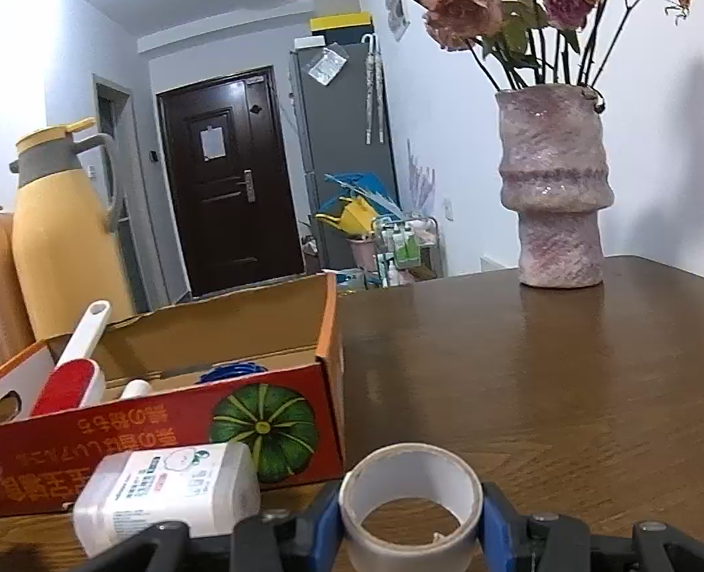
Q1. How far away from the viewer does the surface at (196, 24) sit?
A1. Looks like 412.2 cm.

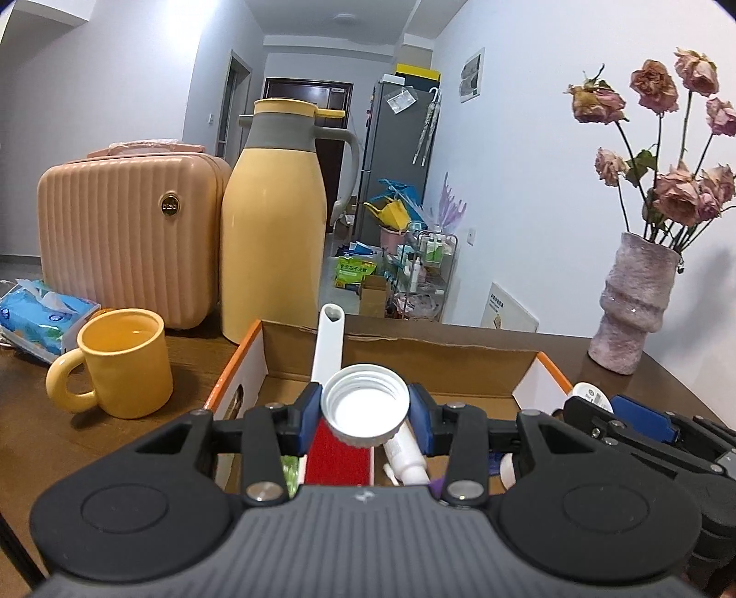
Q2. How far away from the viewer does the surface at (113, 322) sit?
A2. Looks like 29.8 cm.

